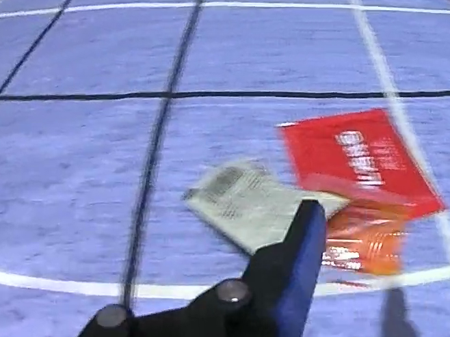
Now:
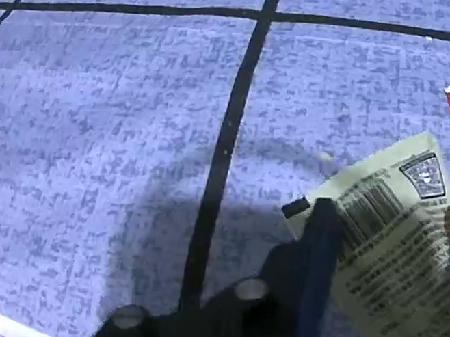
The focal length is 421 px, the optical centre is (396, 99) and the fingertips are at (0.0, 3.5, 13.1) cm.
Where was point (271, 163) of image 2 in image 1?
[175, 173]
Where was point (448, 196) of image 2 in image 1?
[274, 178]
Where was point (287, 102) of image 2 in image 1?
[183, 141]
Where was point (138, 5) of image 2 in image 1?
[86, 94]
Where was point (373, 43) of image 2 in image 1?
[234, 104]
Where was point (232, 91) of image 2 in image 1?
[151, 139]
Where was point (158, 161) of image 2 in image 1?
[112, 178]
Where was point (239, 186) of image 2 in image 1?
[158, 186]
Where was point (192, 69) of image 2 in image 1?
[127, 129]
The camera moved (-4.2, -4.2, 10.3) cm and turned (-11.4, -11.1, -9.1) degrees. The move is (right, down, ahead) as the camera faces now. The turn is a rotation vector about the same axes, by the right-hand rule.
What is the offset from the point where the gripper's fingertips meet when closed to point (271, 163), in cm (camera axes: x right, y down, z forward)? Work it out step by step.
Match in image 1: (175, 173)
Lens distortion: noticeable, but triangulation still works here
Corrected for the turn = (175, 173) rotated by (11.4, 11.1, 9.1) degrees = (270, 60)
Disparity in y = 60 - 163 = -103 px
Pixels from centre = 60 - 99 = -39 px
Depth = (focal length * move down - pixels from centre * move ahead) / disparity = (421 * (-4.2) - (-39) * 10.3) / (-103) = (-1768.2 - (-401.7)) / (-103) = -1366.5 / (-103) = 13.3 cm
Right of the camera ≈ -4.1 cm
Down from the camera ≈ 2.1 cm
From the fingertips = (right, down, depth) - fingertips = (-4.1, 2.1, 13.3) - (0.0, 3.5, 13.1) = (-4.1, -1.4, 0.2) cm
Between the fingers? maybe
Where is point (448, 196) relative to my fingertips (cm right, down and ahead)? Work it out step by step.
Match in image 1: (274, 178)
Lens distortion: small
Corrected for the turn = (274, 178) rotated by (11.4, 11.1, 9.1) degrees = (356, 79)
Disparity in y = 79 - 196 = -117 px
Pixels from centre = 79 - 99 = -20 px
Depth = (focal length * move down - pixels from centre * move ahead) / disparity = (421 * (-4.2) - (-20) * 10.3) / (-117) = (-1768.2 - (-206)) / (-117) = -1562.2 / (-117) = 13.4 cm
Right of the camera = (x - centre x) * depth / focal length = (448 - 396) * 13.4 / 421 = 1.7 cm
Down from the camera = (y - centre y) * depth / focal length = (196 - 99) * 13.4 / 421 = 3.1 cm
From the fingertips = (right, down, depth) - fingertips = (1.7, 3.1, 13.4) - (0.0, 3.5, 13.1) = (1.7, -0.4, 0.3) cm
Between the fingers? yes
